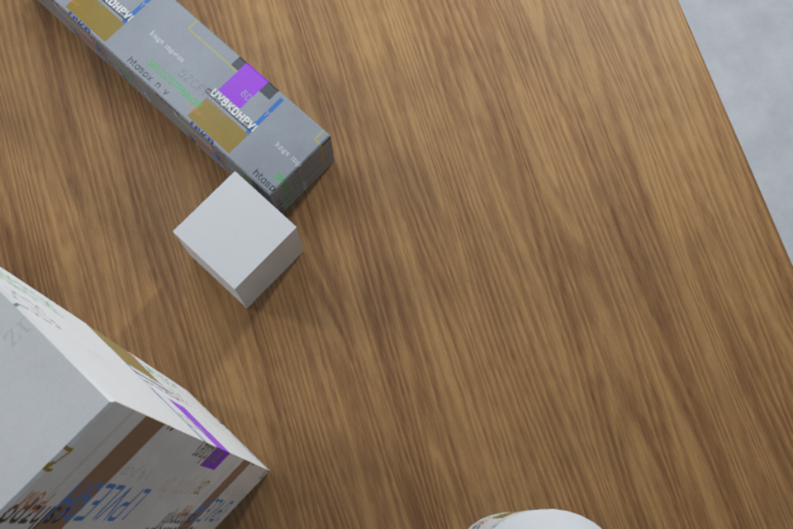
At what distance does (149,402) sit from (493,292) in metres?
0.272

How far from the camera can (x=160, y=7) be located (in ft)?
1.694

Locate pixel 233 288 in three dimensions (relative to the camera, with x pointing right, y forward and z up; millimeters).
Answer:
(-81, 474, -12)

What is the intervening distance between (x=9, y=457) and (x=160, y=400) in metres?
0.102

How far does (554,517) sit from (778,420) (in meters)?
0.203

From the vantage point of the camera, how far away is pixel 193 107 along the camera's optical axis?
501 millimetres

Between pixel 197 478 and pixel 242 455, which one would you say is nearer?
pixel 197 478

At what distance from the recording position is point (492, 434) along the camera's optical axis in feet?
1.627

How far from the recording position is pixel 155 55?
0.509 meters

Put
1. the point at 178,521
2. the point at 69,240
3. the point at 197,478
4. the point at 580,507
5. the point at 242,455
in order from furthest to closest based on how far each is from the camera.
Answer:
the point at 69,240
the point at 580,507
the point at 242,455
the point at 178,521
the point at 197,478

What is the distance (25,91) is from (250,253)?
0.589 feet

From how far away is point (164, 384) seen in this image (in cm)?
39.0

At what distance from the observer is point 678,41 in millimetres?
555

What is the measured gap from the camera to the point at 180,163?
1.749 feet

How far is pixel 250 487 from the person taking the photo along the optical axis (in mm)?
478

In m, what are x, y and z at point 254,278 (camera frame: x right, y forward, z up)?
(-0.072, 0.485, -0.007)
